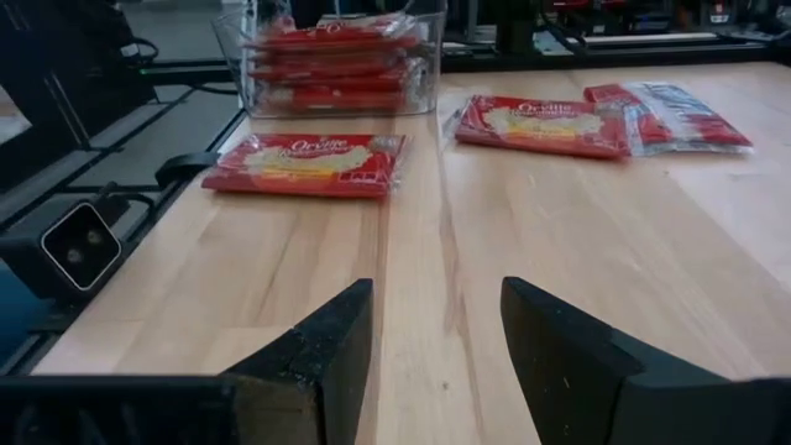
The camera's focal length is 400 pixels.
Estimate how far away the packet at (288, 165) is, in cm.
34.9
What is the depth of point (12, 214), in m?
1.868
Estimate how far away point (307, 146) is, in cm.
37.6
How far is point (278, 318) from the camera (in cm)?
22.6
